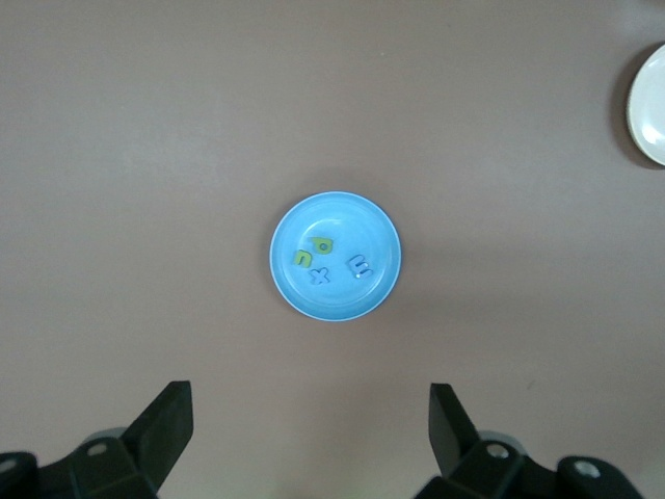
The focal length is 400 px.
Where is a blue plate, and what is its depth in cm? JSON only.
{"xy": [336, 252], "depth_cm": 63.2}
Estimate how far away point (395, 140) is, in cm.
62.0
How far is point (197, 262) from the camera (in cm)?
62.3
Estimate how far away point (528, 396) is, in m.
0.701
